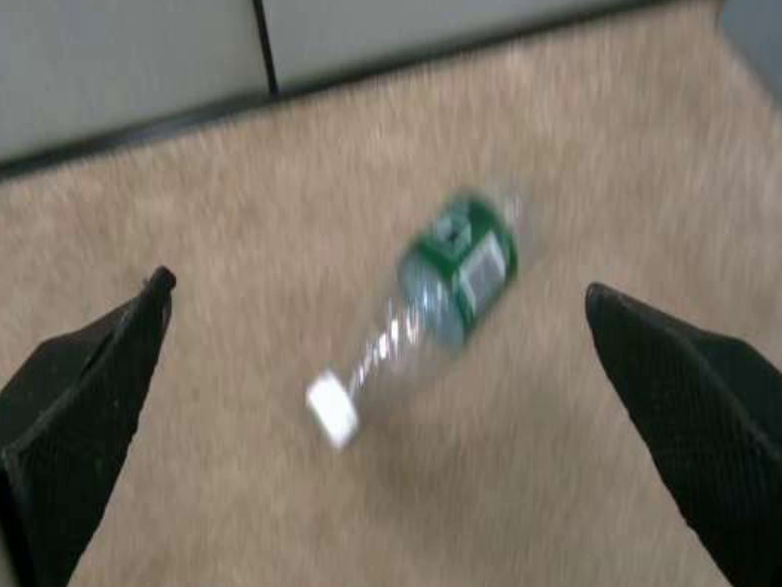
width (the cap):
2 cm.
the cap camera distance:
28 cm.
